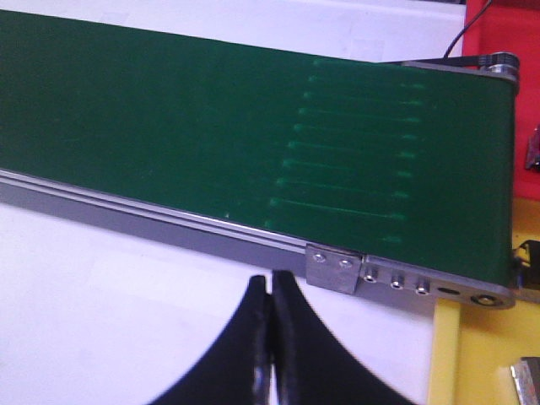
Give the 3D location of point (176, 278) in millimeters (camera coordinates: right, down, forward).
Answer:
(-68, 64, 313)

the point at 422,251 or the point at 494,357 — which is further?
the point at 494,357

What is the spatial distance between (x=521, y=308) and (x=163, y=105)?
0.929ft

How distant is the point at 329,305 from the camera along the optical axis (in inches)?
11.55

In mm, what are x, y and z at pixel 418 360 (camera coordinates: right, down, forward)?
(98, 109, 271)

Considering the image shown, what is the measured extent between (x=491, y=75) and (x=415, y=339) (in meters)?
0.188

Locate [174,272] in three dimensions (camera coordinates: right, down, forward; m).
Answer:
(-0.071, 0.060, 0.315)

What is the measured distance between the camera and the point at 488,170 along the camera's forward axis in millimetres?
255

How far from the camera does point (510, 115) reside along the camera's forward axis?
0.906 feet

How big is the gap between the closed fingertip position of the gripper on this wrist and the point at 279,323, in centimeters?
2.7

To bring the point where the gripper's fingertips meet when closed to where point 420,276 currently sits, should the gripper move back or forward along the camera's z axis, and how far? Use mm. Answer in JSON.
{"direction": "forward", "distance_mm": 111}

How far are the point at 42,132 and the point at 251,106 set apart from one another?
15.0 cm

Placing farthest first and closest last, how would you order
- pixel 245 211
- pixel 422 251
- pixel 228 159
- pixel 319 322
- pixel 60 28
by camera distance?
pixel 60 28
pixel 228 159
pixel 245 211
pixel 422 251
pixel 319 322

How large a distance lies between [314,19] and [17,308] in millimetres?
380

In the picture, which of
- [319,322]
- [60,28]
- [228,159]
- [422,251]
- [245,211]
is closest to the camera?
[319,322]

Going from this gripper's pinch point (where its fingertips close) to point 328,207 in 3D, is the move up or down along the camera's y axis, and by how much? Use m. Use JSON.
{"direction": "up", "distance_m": 0.023}

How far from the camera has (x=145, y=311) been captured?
0.992 feet

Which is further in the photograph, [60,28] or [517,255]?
[60,28]

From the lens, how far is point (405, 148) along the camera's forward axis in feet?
0.878

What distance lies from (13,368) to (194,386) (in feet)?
0.960

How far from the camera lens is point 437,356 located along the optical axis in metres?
0.244

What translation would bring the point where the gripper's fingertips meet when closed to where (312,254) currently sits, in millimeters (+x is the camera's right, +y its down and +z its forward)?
(24, 5, 132)

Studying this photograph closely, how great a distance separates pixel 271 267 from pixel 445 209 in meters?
0.129

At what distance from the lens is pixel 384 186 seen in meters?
0.255

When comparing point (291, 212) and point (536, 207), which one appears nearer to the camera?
point (291, 212)

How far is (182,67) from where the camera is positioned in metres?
0.320

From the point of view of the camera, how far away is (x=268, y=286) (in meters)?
0.263
